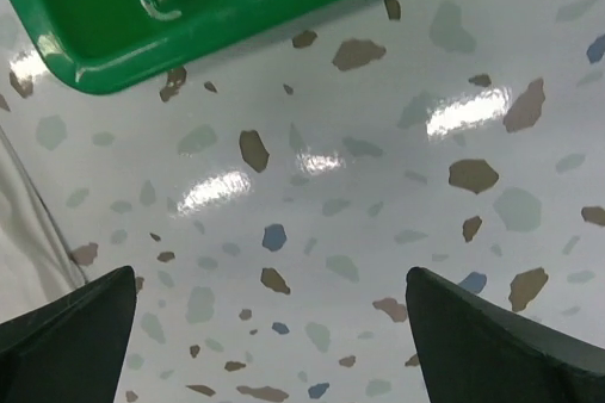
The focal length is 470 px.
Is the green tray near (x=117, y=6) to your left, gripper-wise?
yes
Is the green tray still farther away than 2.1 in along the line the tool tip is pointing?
yes
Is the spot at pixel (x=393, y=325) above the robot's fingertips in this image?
no
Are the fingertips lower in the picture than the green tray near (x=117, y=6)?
yes
